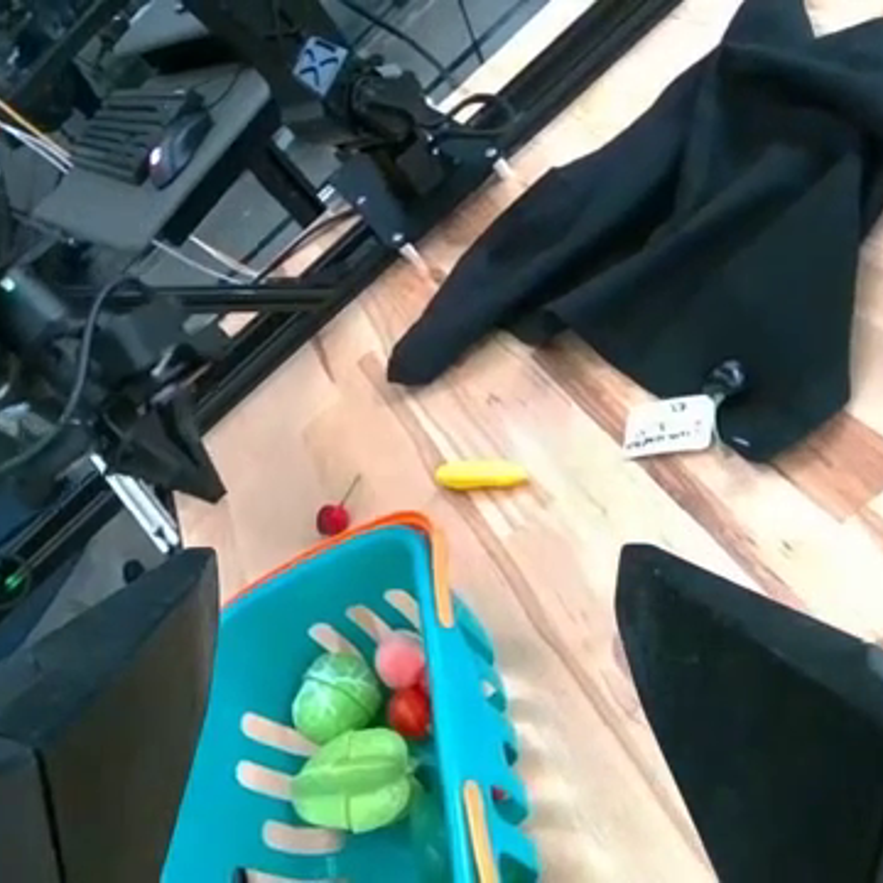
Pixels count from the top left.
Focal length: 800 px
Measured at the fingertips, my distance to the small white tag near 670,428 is 37.1 cm.
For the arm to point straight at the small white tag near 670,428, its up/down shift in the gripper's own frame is 9.1 cm down.
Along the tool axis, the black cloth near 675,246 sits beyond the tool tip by 38.3 cm.
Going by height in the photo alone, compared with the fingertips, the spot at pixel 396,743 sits lower.
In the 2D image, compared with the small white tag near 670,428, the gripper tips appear lower.
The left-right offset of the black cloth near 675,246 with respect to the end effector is 18.0 cm to the right.
